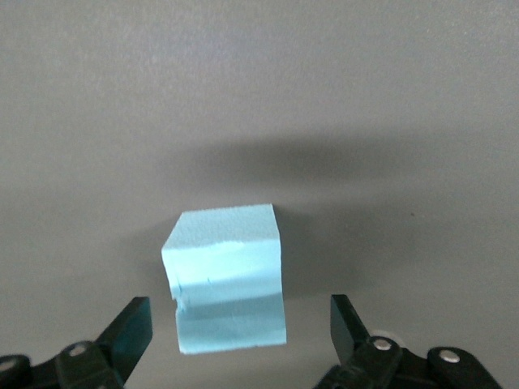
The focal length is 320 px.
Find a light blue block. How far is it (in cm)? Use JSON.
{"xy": [222, 251], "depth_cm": 14.7}
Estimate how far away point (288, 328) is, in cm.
23.0
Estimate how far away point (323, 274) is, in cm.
21.9
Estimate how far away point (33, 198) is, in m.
0.20
